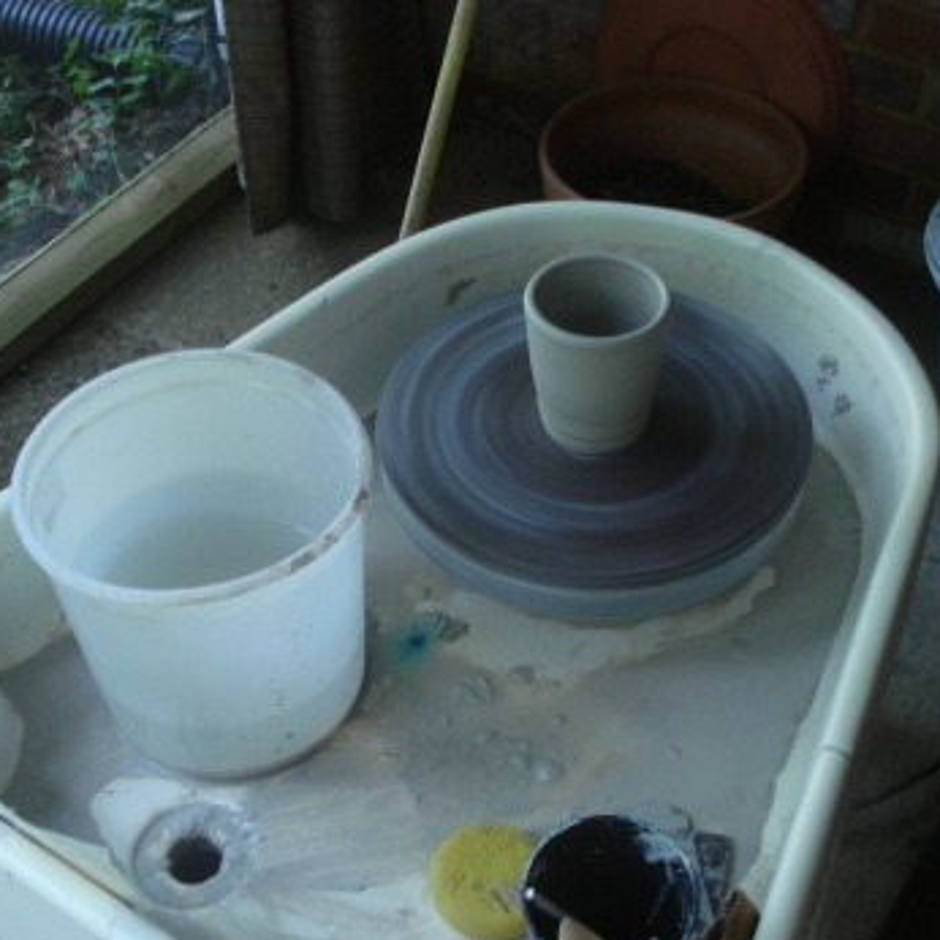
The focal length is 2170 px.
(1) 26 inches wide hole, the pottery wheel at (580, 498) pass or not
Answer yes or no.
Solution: yes
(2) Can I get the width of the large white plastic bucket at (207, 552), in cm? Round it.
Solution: roughly 21 centimetres
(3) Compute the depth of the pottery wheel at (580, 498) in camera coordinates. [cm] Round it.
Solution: Roughly 154 centimetres from the viewpoint.
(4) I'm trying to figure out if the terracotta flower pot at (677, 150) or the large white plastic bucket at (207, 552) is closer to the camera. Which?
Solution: The large white plastic bucket, it seems.
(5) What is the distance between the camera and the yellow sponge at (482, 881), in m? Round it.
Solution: It's about 1.39 metres away.
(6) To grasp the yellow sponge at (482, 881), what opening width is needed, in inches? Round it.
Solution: Best guess: 3 inches.
